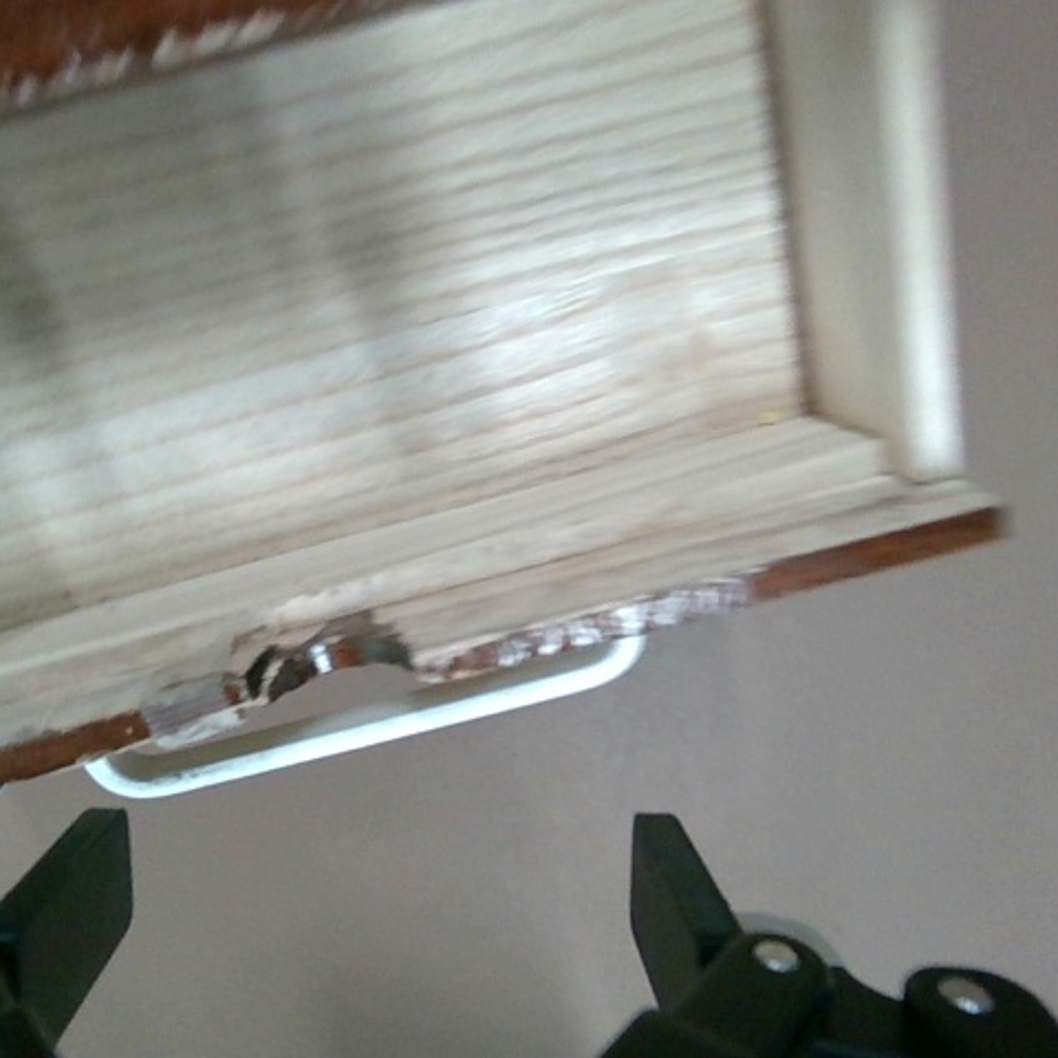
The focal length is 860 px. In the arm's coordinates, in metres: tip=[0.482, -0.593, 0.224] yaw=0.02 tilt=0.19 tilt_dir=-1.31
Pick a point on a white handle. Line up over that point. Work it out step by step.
White handle: at (384, 717)
Where the gripper would land: (385, 650)
Gap right in the picture: about -0.001 m
Gap up in the picture: about -0.012 m
Picture right, in the arm's axes = (cos(yaw), sin(yaw)) = (cos(0.02), sin(0.02)) = (1.000, 0.020)
Picture up, in the arm's axes = (-sin(yaw), cos(yaw)) = (-0.020, 1.000)
Move = gap right * picture right + gap up * picture up = -0.001 * (1.000, 0.020) + (-0.012) * (-0.020, 1.000) = (-0.001, -0.012) m
New position = tip + move = (0.482, -0.593) + (-0.001, -0.012) = (0.481, -0.605) m
Distance to move = sqrt((-0.001)^2 + (-0.012)^2) = 0.012 m
Lined up to begin with (within 0.02 m)? 0.012 < 0.02, so yes
